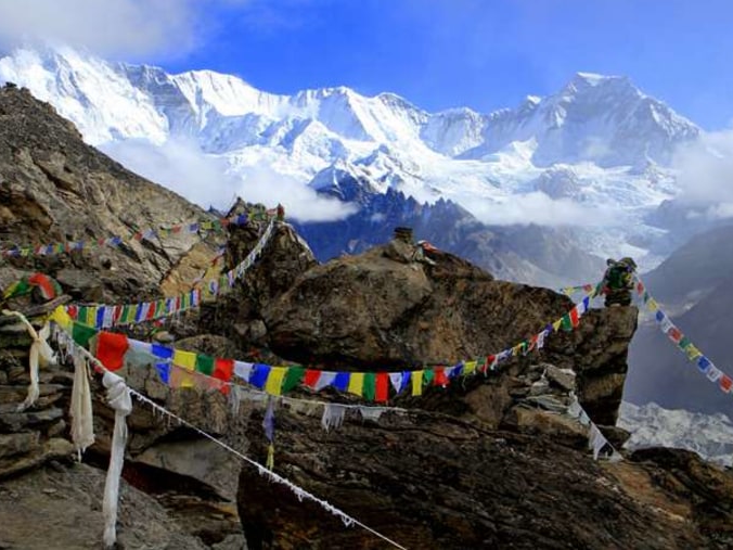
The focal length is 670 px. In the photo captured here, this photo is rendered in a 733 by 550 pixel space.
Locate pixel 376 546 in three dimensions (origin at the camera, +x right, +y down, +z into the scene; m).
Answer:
(0.18, 4.72, 11.76)

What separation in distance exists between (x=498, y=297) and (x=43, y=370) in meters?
14.4

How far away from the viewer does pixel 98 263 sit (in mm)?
29218

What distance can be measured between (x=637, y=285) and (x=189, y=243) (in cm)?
3574

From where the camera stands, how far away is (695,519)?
41.5 feet

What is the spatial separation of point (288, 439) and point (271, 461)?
2.27 ft

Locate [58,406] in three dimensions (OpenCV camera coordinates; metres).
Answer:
(-4.98, 2.12, 11.00)

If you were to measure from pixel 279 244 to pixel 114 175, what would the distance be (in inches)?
1454

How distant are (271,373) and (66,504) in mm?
4089

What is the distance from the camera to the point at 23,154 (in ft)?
164

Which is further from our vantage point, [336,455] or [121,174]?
[121,174]

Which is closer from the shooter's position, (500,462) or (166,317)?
(500,462)

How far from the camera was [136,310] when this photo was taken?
66.4ft

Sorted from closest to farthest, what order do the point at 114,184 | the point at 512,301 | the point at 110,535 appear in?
the point at 110,535
the point at 512,301
the point at 114,184

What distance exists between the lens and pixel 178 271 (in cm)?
4078

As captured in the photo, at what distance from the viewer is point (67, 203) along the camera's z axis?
4824 centimetres

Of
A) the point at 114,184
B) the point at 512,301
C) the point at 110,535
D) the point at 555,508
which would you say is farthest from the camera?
the point at 114,184

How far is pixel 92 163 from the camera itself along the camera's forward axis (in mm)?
57123

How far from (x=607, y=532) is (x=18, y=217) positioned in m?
31.7

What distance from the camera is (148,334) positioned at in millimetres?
21966

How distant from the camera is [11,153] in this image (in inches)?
1922

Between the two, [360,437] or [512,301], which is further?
[512,301]

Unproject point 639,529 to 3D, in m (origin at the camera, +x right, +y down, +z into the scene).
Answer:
(4.89, 4.57, 12.00)
